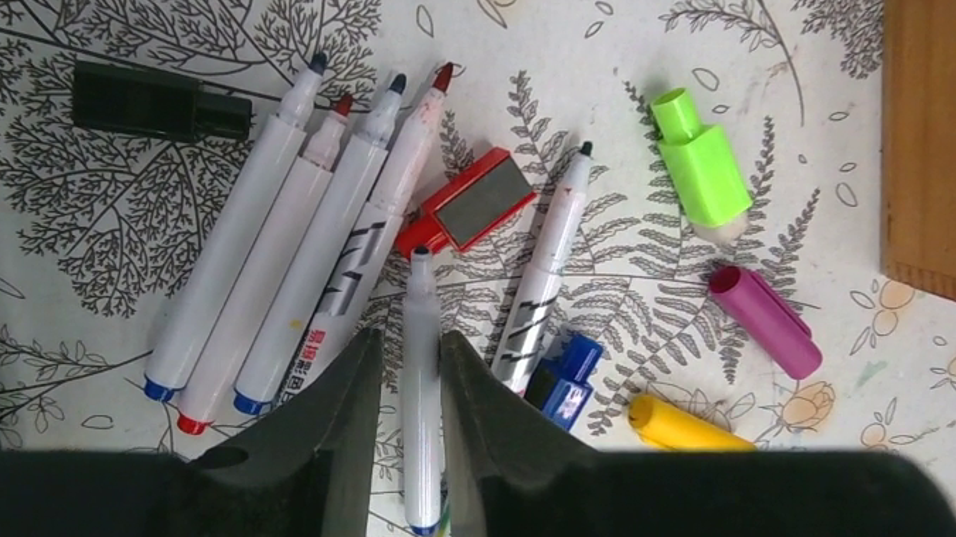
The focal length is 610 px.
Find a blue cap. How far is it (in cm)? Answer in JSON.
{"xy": [156, 391], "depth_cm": 13.9}
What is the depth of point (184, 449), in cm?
15.4
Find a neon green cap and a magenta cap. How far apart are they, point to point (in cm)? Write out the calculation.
Neon green cap: at (694, 148), depth ≈ 14.6 cm
Magenta cap: at (754, 303), depth ≈ 16.5 cm
Offset in the image plane ≈ 4.6 cm
Depth offset = 16.5 - 14.6 = 1.9 cm
Distance = √(offset in the image plane² + depth offset²) = √(4.6² + 1.9²) = 5.0 cm
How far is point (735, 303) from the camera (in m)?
0.166
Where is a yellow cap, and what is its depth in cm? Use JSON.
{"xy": [670, 428], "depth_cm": 17.2}
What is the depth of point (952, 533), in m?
0.032
